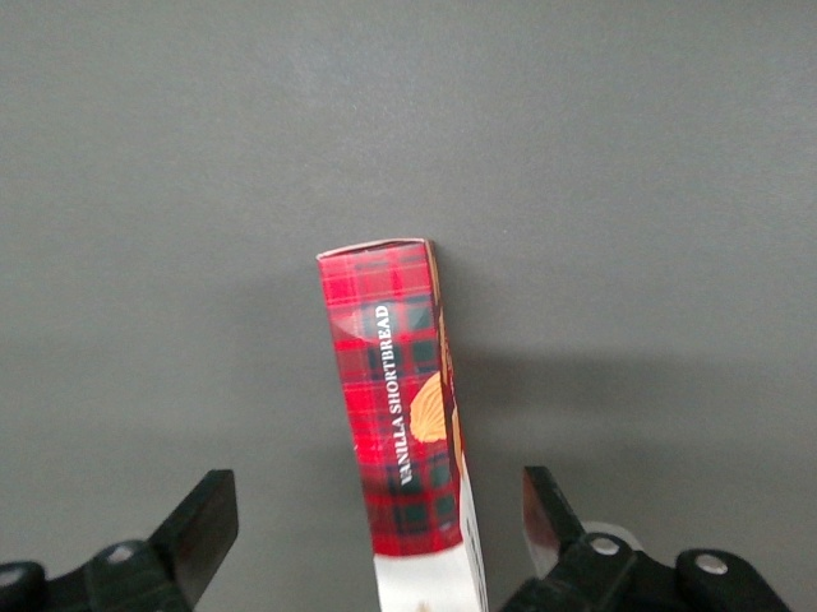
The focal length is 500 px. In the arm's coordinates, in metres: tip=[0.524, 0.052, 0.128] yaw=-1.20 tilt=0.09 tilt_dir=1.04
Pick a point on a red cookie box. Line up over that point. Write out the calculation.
Red cookie box: at (397, 409)
Going straight down, the gripper lands at: (383, 443)
Error right in the picture ≈ 0.005 m
Error up in the picture ≈ 0.013 m
Picture right, in the arm's axes = (cos(yaw), sin(yaw)) = (cos(-1.20), sin(-1.20)) = (0.362, -0.932)
Picture up, in the arm's axes = (-sin(yaw), cos(yaw)) = (0.932, 0.362)
Move = error right × picture right + error up × picture up = 0.005 × (0.362, -0.932) + 0.013 × (0.932, 0.362) = (0.014, 0.000) m
Goal = tip + move = (0.524, 0.052) + (0.014, 0.000) = (0.538, 0.052) m
Distance to move = √(0.014² + 0.000²) = 0.014 m
Lined up before moving (within 0.02 m)? 0.014 < 0.02, so yes
